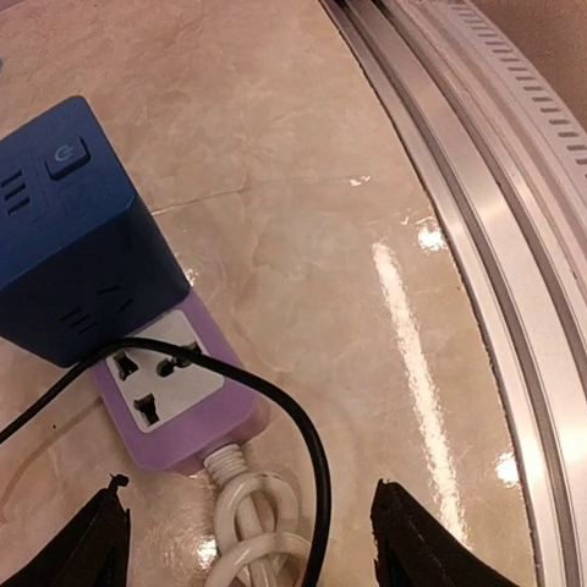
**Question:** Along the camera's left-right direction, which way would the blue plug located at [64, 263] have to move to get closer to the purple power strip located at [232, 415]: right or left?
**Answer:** right

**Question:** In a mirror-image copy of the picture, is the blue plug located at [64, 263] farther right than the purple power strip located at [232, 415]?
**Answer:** yes

